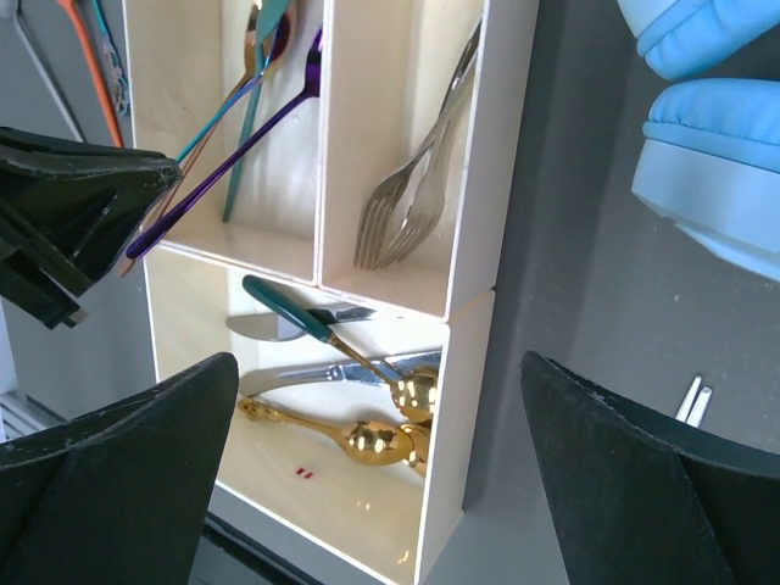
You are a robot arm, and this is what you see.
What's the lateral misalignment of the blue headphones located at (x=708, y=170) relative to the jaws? Maybe 3.9 inches right.
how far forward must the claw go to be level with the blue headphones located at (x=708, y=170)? 1.6 inches in the pointing direction.
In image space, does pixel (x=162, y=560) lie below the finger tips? Yes.
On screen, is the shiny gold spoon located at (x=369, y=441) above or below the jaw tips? In the photo, the shiny gold spoon located at (x=369, y=441) is below the jaw tips.
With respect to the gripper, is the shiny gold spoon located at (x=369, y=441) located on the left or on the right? Left, as far as I can tell.
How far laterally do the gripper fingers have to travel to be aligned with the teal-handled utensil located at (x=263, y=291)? About 3.4 inches left, I think.
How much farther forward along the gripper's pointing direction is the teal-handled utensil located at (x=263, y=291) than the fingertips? That'd be 5.7 inches.
